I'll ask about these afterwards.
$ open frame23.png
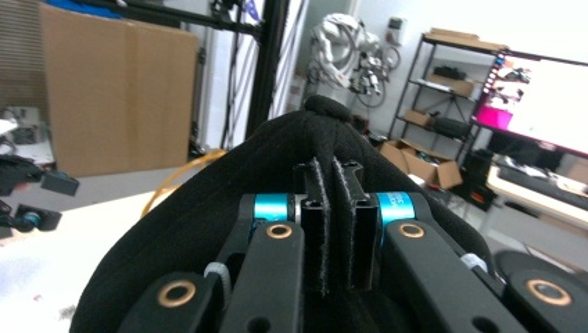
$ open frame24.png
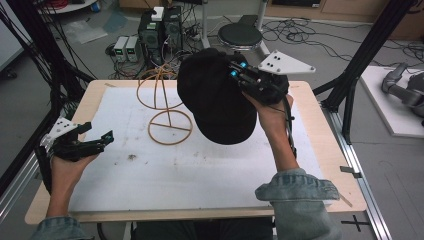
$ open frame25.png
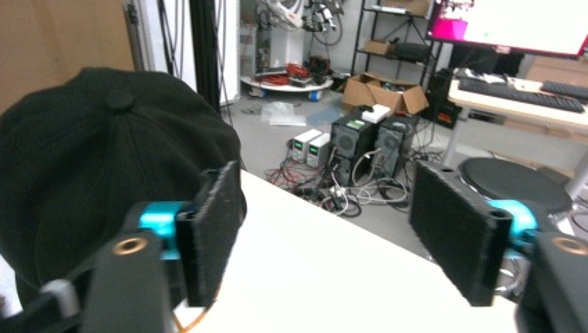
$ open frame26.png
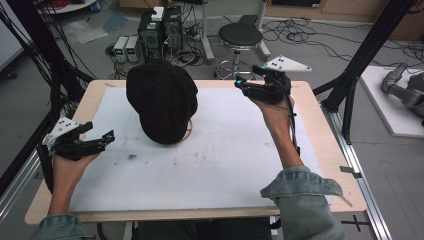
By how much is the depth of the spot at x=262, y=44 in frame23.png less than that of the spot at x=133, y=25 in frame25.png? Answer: 0.40 meters
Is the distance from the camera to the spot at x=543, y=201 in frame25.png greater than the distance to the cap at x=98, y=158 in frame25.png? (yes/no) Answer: yes
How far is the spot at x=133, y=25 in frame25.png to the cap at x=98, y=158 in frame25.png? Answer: about 1.94 meters
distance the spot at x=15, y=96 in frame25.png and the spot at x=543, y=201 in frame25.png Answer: about 2.24 meters
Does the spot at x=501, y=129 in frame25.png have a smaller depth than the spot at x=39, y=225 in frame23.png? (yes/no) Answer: no
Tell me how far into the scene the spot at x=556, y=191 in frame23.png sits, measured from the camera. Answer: about 1.25 meters
